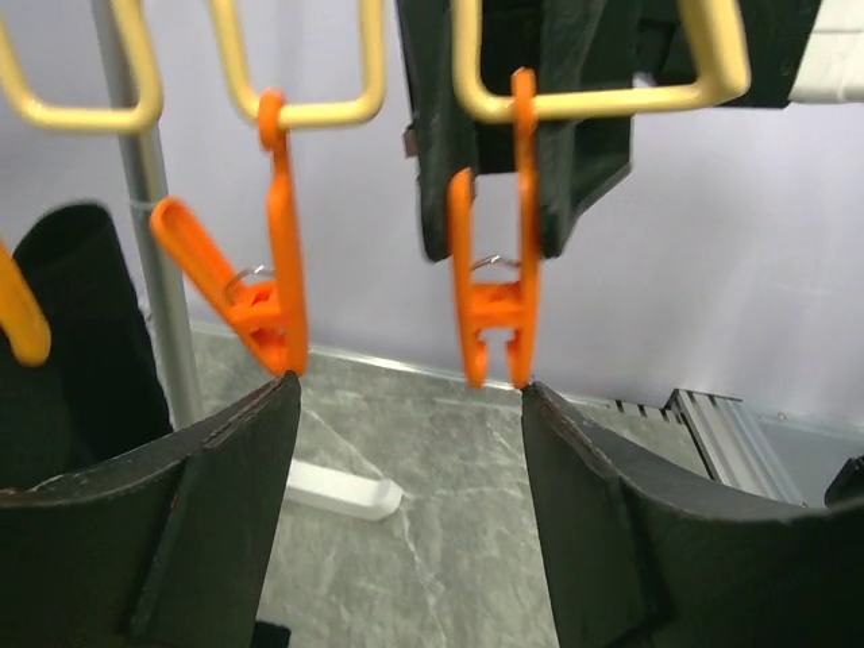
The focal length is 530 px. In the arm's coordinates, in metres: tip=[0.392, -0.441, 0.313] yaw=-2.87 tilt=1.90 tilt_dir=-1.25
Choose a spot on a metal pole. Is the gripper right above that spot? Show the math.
Metal pole: pixel (142, 203)
Where the gripper would land: (409, 390)
Error right in the picture ~ -0.163 m
Error up in the picture ~ 0.181 m
Picture right, in the arm's axes = (cos(yaw), sin(yaw)) = (cos(-2.87), sin(-2.87)) = (-0.963, -0.268)
Picture up, in the arm's axes = (-sin(yaw), cos(yaw)) = (0.268, -0.963)
Move = error right * picture right + error up * picture up = -0.163 * (-0.963, -0.268) + 0.181 * (0.268, -0.963) = (0.205, -0.131) m
Target = tip + move = (0.392, -0.441) + (0.205, -0.131) = (0.597, -0.572) m
Distance to move = sqrt(0.205**2 + (-0.131)**2) = 0.243 m
Lined up (within 0.02 m)? 0.243 >= 0.02, so no
